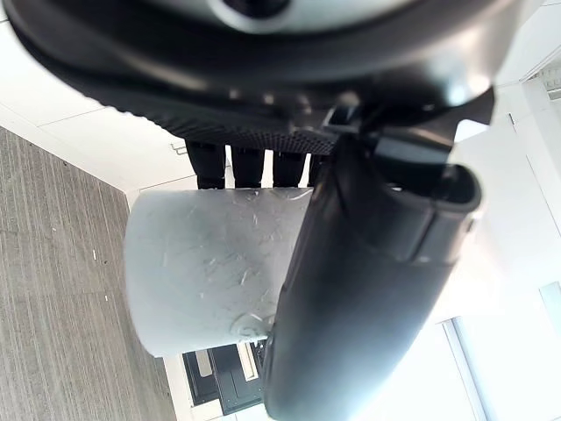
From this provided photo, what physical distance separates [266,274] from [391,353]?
0.04 metres

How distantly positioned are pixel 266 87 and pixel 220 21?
12 mm

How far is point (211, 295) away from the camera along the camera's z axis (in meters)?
0.09

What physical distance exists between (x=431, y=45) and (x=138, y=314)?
0.10 m

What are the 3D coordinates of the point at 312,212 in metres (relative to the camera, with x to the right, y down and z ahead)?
(0.004, -0.002, 0.060)

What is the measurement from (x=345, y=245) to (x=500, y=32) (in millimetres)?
48

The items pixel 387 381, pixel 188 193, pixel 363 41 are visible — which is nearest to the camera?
pixel 363 41

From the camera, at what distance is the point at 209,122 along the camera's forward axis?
0.07 m

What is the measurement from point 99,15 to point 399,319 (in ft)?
0.25

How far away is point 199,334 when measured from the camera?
87 millimetres

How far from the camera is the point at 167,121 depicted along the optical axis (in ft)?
0.23

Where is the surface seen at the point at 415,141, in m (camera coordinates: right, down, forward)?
(0.024, -0.015, 0.052)

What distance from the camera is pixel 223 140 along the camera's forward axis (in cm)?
9.3

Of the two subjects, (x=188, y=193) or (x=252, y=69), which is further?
(x=188, y=193)

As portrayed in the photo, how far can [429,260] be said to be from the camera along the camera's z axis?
0.05m

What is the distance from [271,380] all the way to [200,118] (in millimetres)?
70

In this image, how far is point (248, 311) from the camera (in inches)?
3.42

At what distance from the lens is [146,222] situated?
89mm

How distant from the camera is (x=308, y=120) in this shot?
5.5cm

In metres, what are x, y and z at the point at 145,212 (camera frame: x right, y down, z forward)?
(-0.050, -0.003, 0.091)

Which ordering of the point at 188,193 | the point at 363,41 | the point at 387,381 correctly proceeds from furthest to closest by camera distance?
the point at 188,193
the point at 387,381
the point at 363,41

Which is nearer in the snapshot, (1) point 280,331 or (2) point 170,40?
(2) point 170,40

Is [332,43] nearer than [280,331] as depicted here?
Yes
